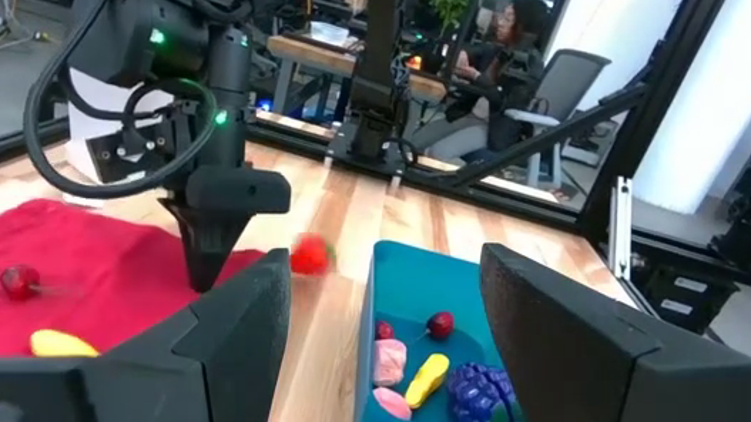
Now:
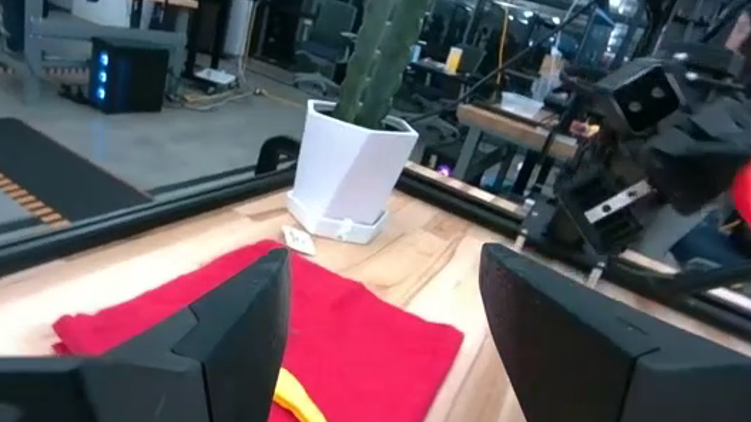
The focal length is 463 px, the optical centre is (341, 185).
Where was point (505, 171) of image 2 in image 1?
[324, 101]
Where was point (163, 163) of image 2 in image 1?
out of view
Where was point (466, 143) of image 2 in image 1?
[281, 75]
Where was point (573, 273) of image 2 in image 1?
[378, 183]
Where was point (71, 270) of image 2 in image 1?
out of view
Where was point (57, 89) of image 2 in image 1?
out of view
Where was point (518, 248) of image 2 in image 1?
[326, 169]
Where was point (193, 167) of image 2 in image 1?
out of view
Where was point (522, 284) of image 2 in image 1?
on the gripper
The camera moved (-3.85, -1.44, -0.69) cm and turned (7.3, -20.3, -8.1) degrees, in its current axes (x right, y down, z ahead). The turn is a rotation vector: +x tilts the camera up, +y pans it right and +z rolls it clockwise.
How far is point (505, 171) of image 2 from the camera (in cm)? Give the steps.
Match in image 1: (324, 101)
Lens distortion: small
With the camera's turn undone = (324, 101) rotated by (-7.3, 20.3, 8.1) degrees = (500, 169)
Disparity in x = 500 - 505 = -5 px, too small to triangulate
Depth by eye: about 295.5 cm
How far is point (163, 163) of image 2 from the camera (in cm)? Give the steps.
Match in image 1: out of view, so can't triangulate
Depth by eye: about 262.3 cm
